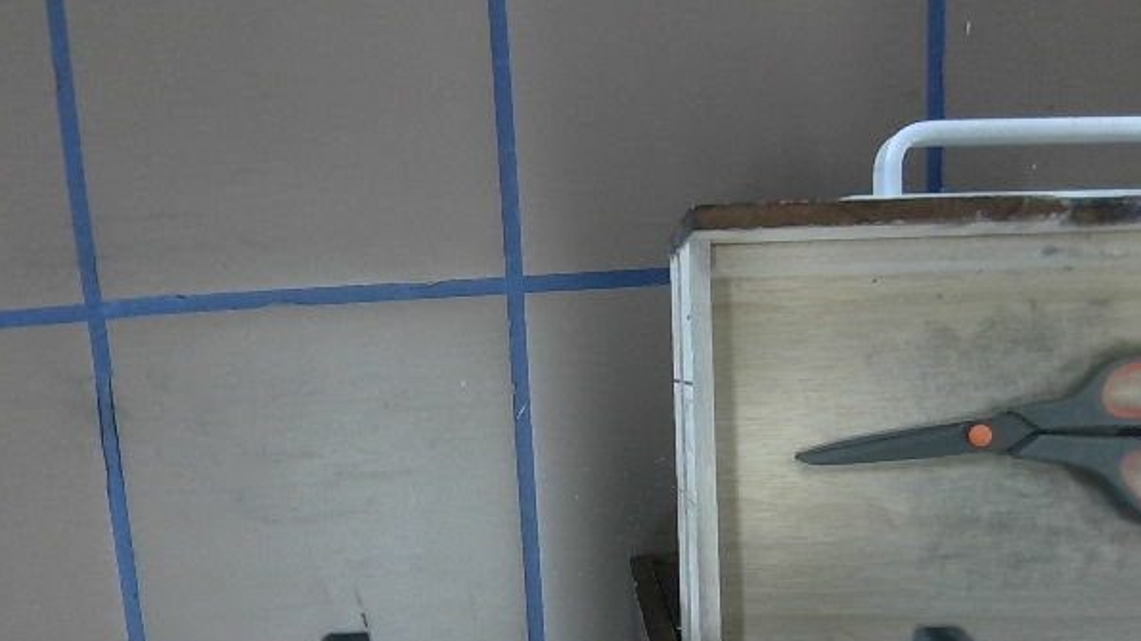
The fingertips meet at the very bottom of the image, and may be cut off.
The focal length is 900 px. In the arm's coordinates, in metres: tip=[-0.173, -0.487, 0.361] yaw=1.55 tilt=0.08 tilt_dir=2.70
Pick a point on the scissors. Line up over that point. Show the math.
Scissors: pixel (1113, 429)
Where the gripper would land: (593, 404)
Gap right in the image ≈ 0.229 m
Gap up in the image ≈ 0.000 m
Image right, in the arm's axes = (cos(yaw), sin(yaw)) = (cos(1.55), sin(1.55)) = (0.021, 1.000)
Image up, in the arm's axes = (-sin(yaw), cos(yaw)) = (-1.000, 0.021)
Move = gap right * image right + gap up * image up = 0.229 * (0.021, 1.000) + 0.000 * (-1.000, 0.021) = (0.005, 0.229) m
Target = tip + move = (-0.173, -0.487) + (0.005, 0.229) = (-0.168, -0.258) m
Length of the move = sqrt(0.005^2 + 0.229^2) = 0.229 m
Lined up to begin with (within 0.02 m)? 0.229 >= 0.02, so no
